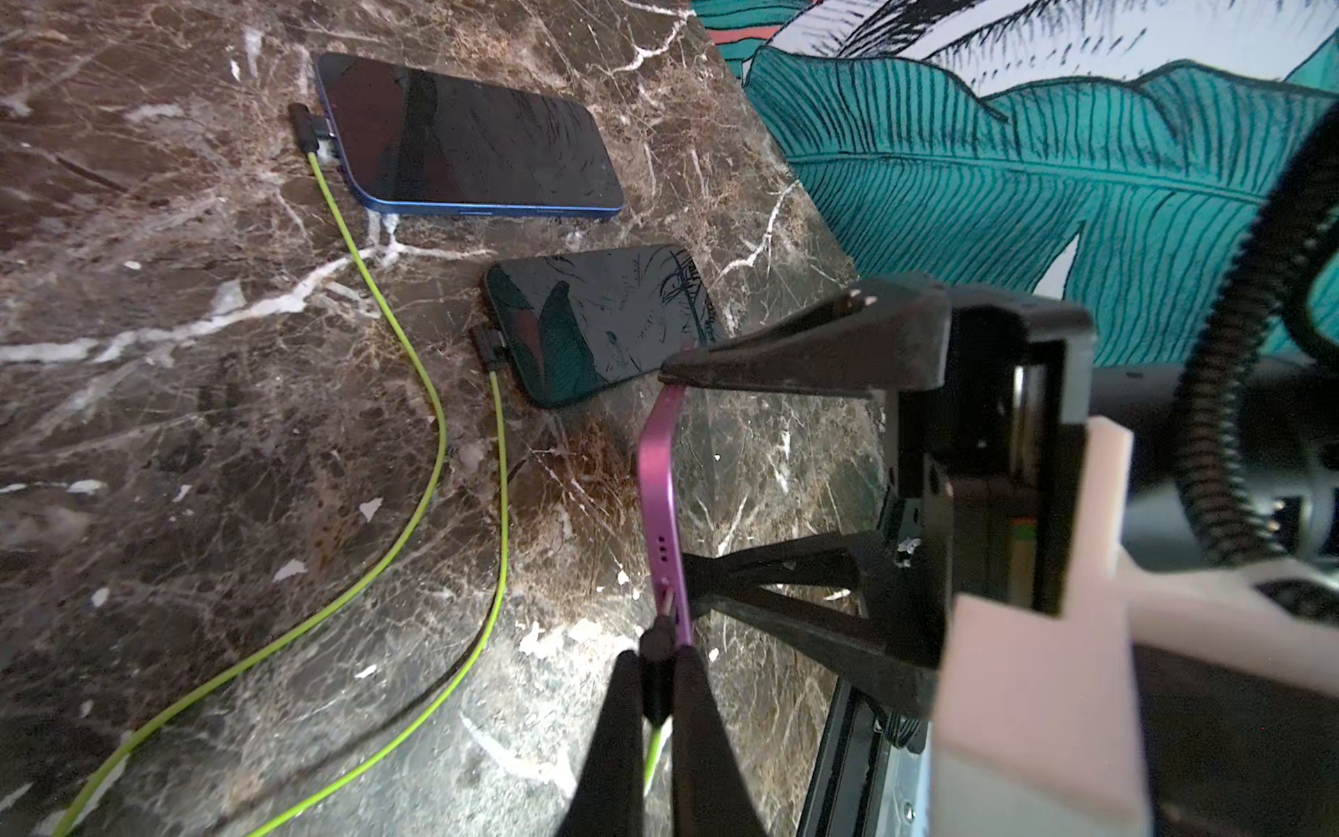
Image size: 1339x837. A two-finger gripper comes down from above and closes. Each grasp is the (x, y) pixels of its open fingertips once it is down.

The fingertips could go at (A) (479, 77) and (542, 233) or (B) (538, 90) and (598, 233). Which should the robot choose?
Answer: A

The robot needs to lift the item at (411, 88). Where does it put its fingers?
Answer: [[448, 70], [515, 234]]

